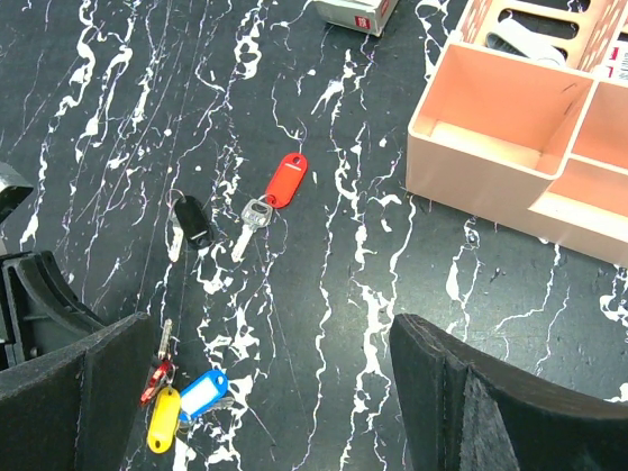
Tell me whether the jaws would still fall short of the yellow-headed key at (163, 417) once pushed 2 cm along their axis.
yep
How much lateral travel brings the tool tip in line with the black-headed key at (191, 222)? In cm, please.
left 7.4 cm
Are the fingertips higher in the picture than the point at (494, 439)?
yep
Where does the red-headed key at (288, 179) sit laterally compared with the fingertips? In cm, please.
right 0.6 cm
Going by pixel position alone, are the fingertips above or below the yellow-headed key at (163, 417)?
above
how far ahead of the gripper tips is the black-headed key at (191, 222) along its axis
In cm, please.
approximately 18.1 cm
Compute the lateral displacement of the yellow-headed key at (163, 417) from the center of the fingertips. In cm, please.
left 9.1 cm
